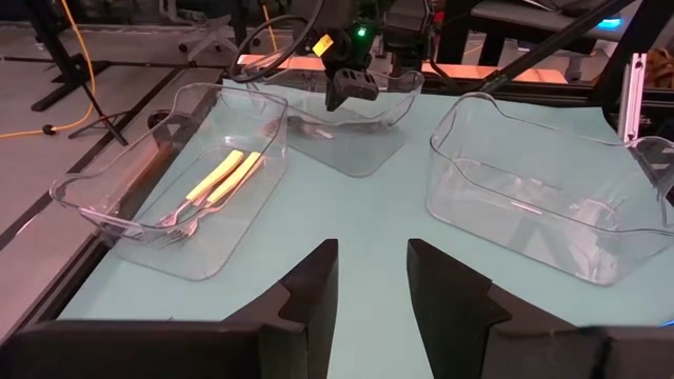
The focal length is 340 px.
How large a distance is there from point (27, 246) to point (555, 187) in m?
1.950

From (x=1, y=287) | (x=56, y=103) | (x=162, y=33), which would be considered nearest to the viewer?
(x=1, y=287)

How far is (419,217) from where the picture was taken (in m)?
0.450

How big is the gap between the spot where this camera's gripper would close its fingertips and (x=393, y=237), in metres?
0.325

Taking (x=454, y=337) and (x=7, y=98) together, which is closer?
(x=454, y=337)

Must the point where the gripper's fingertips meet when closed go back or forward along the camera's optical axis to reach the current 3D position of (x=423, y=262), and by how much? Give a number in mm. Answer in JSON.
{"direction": "back", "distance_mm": 22}

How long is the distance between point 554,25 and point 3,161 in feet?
8.563

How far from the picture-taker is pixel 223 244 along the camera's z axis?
0.416 m

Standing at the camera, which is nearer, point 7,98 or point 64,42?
point 7,98

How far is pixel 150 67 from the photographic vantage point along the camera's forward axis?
267.8 cm

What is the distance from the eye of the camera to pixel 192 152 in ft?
1.799

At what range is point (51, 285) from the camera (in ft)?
1.181

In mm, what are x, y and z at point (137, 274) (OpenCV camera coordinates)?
(-233, 93, 388)

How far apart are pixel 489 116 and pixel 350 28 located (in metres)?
0.234

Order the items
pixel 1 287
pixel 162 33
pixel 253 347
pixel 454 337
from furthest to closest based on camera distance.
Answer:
1. pixel 162 33
2. pixel 1 287
3. pixel 454 337
4. pixel 253 347

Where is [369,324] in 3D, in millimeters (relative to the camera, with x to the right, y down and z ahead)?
(30, 135, 349)

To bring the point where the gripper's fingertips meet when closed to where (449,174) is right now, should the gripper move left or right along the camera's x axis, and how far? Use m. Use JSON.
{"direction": "right", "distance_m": 0.114}

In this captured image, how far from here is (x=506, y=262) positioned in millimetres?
401

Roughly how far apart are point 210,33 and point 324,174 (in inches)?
109.87

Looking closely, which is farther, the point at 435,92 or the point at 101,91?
the point at 101,91

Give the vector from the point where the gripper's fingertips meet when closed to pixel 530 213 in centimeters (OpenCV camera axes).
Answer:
(19.1, 0.3, 24.9)

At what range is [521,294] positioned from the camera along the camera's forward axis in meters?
0.372

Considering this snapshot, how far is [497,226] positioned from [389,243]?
12.9cm

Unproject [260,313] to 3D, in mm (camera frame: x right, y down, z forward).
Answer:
(-14, 21, 61)

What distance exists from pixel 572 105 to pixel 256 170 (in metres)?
0.593

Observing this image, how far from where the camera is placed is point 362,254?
1.345ft

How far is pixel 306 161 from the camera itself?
533 millimetres
